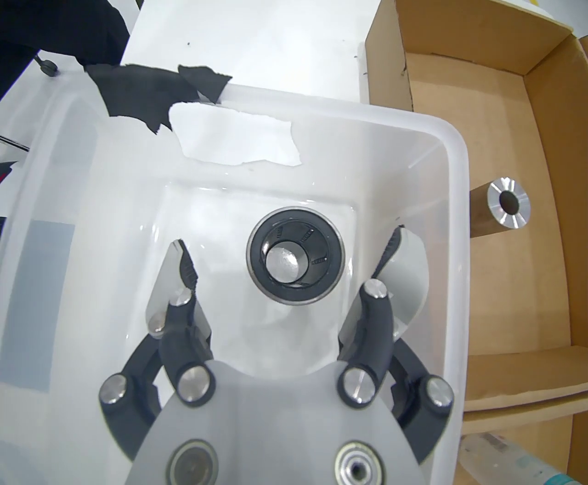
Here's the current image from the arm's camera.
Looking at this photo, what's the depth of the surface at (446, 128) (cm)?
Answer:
9.9 cm.
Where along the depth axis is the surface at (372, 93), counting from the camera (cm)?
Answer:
20.7 cm.
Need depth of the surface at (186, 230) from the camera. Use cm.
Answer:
18.2 cm.
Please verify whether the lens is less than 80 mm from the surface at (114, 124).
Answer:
No.
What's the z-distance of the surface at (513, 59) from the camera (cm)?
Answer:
21.2 cm.
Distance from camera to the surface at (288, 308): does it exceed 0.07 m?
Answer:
Yes.
